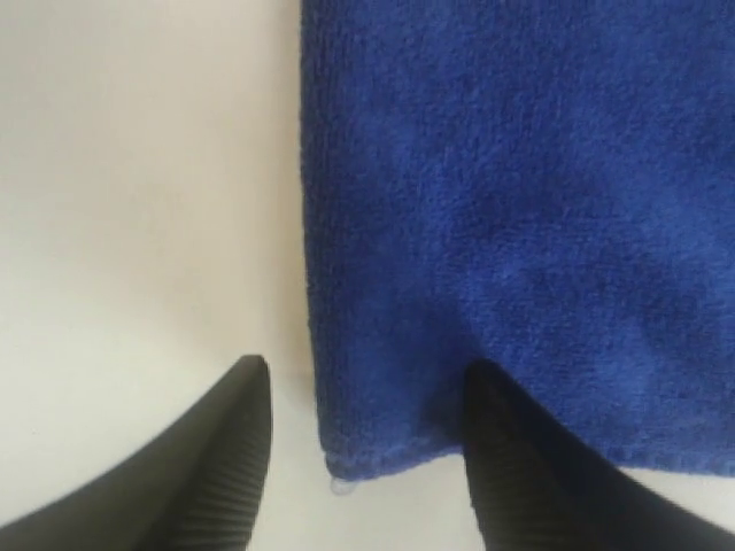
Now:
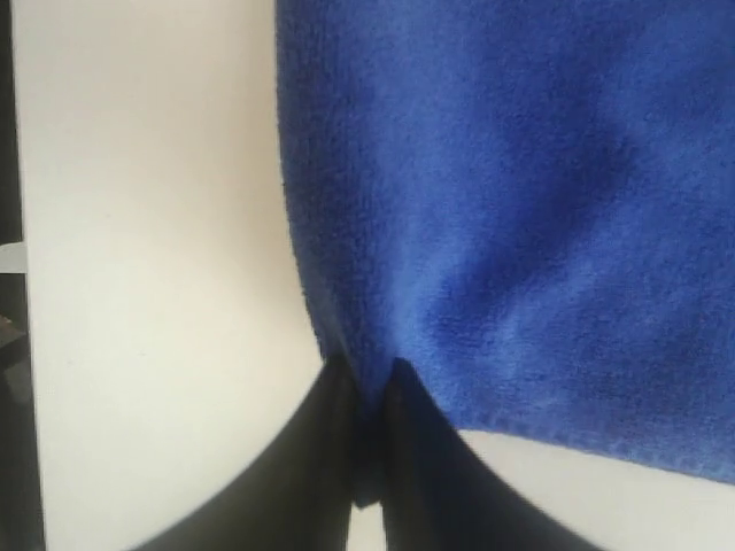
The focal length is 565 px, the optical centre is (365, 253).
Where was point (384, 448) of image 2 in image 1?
on the gripper
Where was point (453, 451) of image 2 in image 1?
on the gripper
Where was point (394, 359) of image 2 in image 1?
on the gripper
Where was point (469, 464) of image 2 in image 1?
on the gripper
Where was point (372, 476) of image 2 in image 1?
on the gripper
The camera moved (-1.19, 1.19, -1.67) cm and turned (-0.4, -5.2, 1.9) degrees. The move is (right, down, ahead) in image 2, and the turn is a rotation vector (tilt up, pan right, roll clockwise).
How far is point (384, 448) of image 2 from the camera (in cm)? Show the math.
In image 1: it moves with the camera, so can't triangulate
Depth: about 9.6 cm
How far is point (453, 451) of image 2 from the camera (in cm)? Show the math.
In image 1: it moves with the camera, so can't triangulate
Depth: about 8.2 cm
